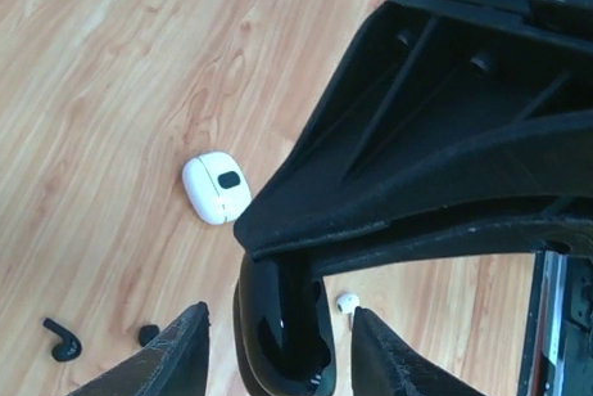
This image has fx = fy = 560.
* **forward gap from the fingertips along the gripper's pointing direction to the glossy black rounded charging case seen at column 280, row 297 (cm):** 1
